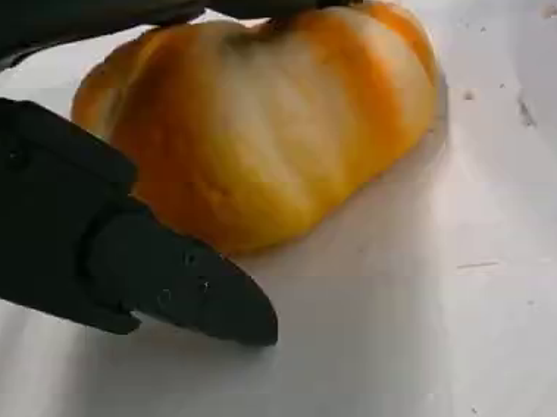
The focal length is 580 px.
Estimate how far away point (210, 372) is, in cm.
13.3
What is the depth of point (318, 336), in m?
0.13
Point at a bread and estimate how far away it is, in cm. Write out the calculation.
Position in the image: (250, 128)
Edge pixels: (246, 27), (272, 244)
Size in the image = sqrt((272 - 246)^2 + (244 - 27)^2) = 219 px
Actual size ≈ 5.3 cm
Distance = focal length * actual size / size in the image = 580 * 5.3 / 219 = 14.0 cm
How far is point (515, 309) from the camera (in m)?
0.12
